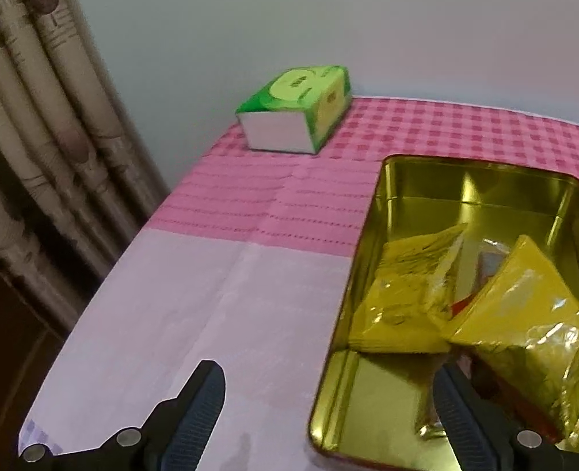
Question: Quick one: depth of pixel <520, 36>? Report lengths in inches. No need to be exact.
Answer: I'd estimate 13 inches.

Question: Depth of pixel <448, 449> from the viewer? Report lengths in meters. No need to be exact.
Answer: The depth is 0.16 meters.

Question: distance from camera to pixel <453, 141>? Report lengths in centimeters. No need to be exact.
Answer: Around 37 centimeters.

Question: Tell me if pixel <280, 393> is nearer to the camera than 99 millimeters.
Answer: no

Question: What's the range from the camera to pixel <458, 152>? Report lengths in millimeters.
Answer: Depth: 346 millimeters.

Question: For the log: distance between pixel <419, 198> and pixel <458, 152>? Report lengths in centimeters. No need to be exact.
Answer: Around 10 centimeters, point to point.

